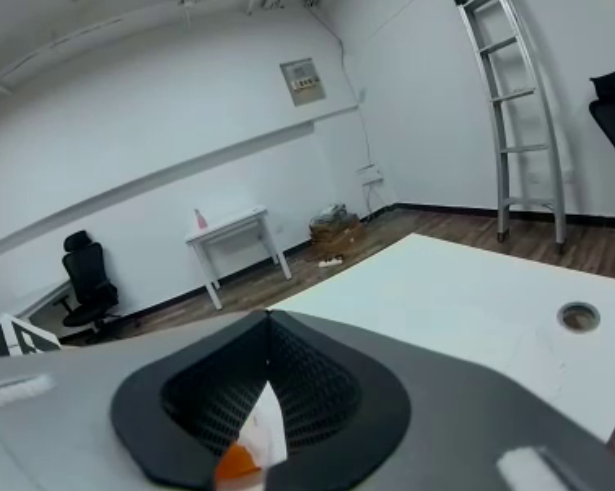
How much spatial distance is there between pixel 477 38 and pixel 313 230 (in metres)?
2.126

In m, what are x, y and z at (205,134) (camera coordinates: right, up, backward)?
(-0.989, 1.069, -2.083)

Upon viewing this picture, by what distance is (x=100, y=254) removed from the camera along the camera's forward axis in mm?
1947

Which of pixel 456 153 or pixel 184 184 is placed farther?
pixel 184 184

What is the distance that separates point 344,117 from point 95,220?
292.9cm

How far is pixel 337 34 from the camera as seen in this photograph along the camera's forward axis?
86.79 inches

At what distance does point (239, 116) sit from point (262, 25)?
44.68 inches

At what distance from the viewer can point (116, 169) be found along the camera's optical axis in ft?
6.059

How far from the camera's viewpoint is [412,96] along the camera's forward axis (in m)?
1.930

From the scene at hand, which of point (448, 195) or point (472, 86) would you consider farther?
point (448, 195)

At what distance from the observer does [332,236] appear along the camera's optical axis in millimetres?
2460

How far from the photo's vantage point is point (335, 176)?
2.709 meters

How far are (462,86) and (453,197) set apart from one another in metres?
1.004

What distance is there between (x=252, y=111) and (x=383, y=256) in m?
2.207

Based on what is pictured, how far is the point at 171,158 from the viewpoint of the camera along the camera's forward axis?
202.3cm

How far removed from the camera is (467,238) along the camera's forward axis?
1.824 metres

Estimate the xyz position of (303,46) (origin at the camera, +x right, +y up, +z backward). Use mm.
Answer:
(8, 2211, -2185)

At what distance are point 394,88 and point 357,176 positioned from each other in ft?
3.492

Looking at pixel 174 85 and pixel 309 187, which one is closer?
pixel 174 85

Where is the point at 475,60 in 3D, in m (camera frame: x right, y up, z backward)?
(1.269, 1.242, -1.286)

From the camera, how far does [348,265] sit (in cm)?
214.5
